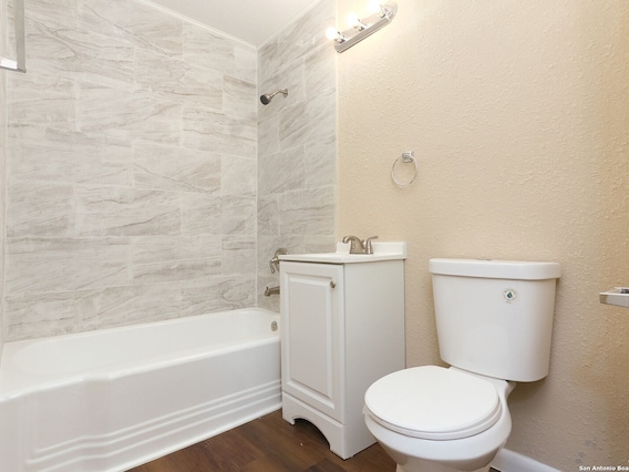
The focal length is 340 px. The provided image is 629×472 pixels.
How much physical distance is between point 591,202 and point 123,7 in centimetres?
262

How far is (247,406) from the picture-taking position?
173 cm

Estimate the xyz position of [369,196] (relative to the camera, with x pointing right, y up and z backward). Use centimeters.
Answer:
(30, 21, -185)

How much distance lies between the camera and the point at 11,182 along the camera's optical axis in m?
1.78

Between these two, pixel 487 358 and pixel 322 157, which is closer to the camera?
pixel 487 358

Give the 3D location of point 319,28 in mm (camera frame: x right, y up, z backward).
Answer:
(33, 1297, -2132)

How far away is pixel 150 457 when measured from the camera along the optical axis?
145cm

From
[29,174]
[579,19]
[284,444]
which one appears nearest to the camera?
[579,19]

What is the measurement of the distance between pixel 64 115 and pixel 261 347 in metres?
1.67

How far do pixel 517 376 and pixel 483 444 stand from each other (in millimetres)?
379

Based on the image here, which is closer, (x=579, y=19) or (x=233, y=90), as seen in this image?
(x=579, y=19)

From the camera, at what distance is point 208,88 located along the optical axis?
7.89 feet

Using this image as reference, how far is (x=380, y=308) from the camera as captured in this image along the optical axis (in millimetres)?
1556

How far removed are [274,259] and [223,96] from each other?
123 cm

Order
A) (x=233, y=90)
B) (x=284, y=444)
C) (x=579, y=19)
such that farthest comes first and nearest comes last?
(x=233, y=90) > (x=284, y=444) > (x=579, y=19)

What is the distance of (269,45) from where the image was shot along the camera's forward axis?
2536 mm

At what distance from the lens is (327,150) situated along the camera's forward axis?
2075mm

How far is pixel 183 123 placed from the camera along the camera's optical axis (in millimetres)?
2301

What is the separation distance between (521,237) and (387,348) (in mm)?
741

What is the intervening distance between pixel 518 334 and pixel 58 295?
7.31 feet

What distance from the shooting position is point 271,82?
2513mm

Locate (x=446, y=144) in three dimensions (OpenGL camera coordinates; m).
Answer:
(0.59, 0.40, -1.50)

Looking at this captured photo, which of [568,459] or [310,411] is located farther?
[310,411]
